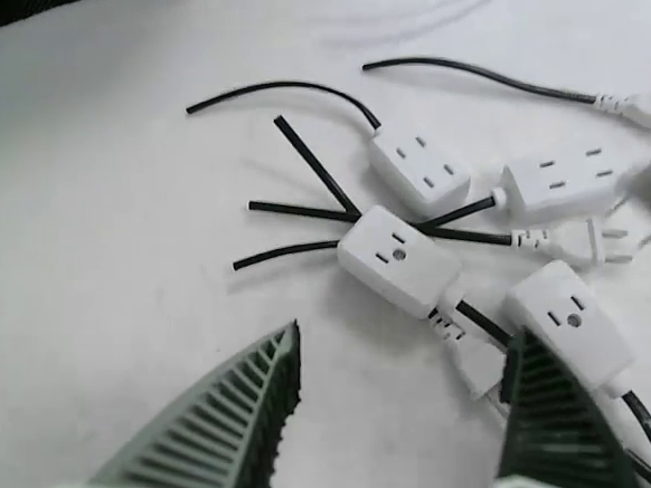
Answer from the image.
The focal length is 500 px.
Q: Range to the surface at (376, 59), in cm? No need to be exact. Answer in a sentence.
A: Its depth is about 30 cm.
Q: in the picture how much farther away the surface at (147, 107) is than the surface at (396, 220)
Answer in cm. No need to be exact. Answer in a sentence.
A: It's 8 cm deeper.
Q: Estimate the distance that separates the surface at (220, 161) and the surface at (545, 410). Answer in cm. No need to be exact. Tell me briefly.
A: Approximately 23 cm.
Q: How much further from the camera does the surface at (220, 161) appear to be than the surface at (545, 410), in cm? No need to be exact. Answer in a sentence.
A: The surface at (220, 161) sits 19 cm further back.
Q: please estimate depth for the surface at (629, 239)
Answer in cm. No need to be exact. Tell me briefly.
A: Around 23 cm.
